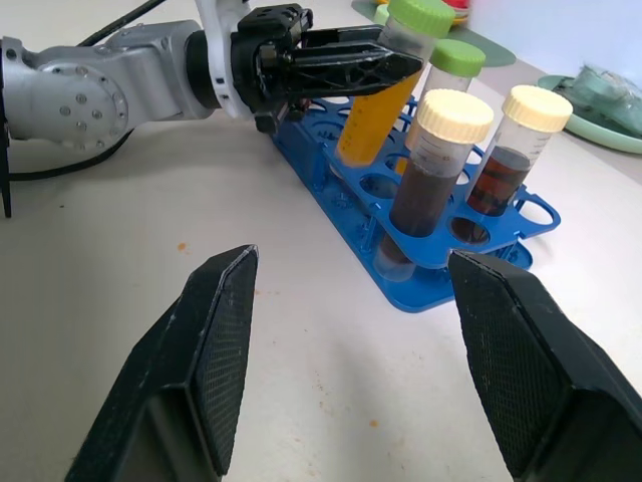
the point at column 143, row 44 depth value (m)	0.23
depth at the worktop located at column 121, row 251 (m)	0.23
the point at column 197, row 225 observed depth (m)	0.26
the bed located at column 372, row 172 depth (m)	No bed visible
